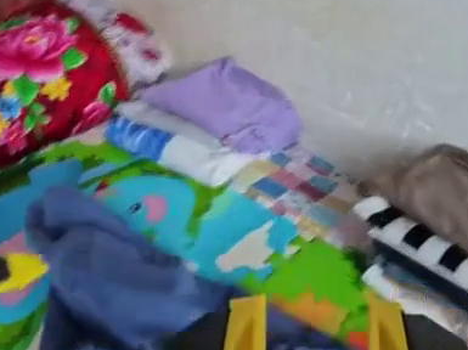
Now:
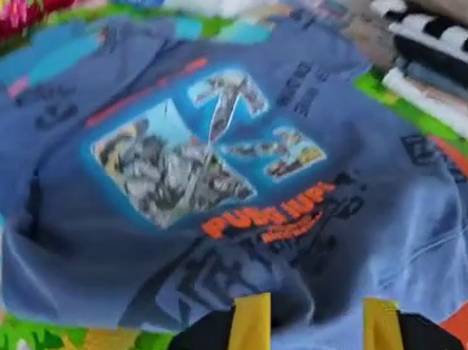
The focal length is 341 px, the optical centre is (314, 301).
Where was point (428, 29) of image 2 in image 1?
[407, 239]
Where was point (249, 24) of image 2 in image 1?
[239, 194]
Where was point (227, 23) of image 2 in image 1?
[218, 192]
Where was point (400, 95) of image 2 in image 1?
[378, 293]
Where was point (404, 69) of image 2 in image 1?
[383, 267]
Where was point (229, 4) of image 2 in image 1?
[220, 173]
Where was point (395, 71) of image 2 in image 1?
[375, 268]
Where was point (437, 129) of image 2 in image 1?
hidden
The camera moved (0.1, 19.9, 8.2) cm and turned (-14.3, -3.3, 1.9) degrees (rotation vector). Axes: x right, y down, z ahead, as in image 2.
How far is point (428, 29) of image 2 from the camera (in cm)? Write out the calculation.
Match in image 1: (407, 239)
Lens distortion: too large to triangulate
Estimated depth ≈ 44.4 cm
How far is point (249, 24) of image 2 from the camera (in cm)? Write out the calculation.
Match in image 1: (239, 194)
Lens distortion: too large to triangulate
Estimated depth ≈ 62.4 cm
